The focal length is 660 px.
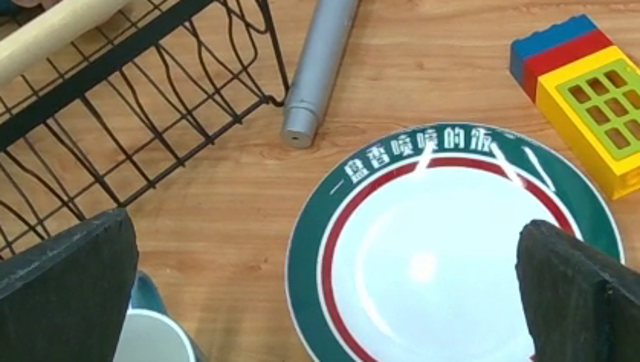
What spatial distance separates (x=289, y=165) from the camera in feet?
1.643

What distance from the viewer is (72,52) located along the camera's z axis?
0.606 m

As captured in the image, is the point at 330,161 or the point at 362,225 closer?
the point at 362,225

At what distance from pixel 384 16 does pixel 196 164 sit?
20.9cm

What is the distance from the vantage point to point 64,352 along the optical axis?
0.383 feet

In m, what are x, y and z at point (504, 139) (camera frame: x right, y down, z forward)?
(0.124, -0.028, 0.434)

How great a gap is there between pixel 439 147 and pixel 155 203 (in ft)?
0.721

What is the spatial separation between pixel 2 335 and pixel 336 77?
17.72 inches

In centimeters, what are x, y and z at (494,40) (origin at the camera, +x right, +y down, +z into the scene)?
(14.4, -11.6, 52.9)

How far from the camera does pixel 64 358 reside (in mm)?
117

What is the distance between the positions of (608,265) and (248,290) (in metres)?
0.360

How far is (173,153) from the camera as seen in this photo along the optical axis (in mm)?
501

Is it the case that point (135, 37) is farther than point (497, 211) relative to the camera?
No

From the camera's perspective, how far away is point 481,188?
16.98 inches

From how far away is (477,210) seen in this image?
1.401ft

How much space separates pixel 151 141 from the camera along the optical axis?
0.533 metres

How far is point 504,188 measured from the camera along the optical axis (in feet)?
1.398

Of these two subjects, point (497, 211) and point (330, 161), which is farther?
point (330, 161)

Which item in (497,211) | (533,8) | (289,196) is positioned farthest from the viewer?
(533,8)

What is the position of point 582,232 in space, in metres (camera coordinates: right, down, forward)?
(0.160, 0.031, 0.392)

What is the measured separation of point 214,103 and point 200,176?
72mm

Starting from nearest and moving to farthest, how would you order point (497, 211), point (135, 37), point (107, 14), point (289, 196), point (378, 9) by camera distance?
1. point (107, 14)
2. point (135, 37)
3. point (497, 211)
4. point (289, 196)
5. point (378, 9)

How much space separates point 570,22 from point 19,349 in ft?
1.545
